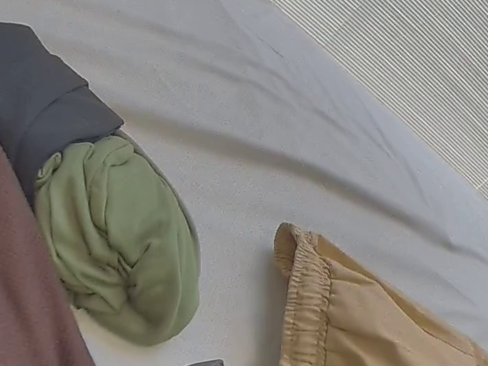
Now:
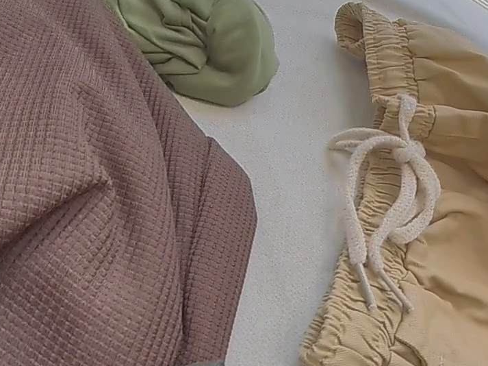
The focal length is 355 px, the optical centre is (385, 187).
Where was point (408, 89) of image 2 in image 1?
[315, 360]
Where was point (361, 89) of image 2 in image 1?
[282, 318]
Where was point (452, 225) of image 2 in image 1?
out of view
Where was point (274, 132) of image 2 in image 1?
out of view
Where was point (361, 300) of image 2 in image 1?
out of view
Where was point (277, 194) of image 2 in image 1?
out of view
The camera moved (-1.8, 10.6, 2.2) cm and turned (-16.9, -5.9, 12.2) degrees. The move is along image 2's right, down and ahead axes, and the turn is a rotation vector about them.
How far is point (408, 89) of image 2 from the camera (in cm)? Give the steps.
In image 1: (315, 360)
Lens distortion: too large to triangulate
Estimated depth ≈ 21.0 cm
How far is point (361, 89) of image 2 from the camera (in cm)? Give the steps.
In image 1: (282, 318)
Lens distortion: too large to triangulate
Estimated depth ≈ 26.4 cm
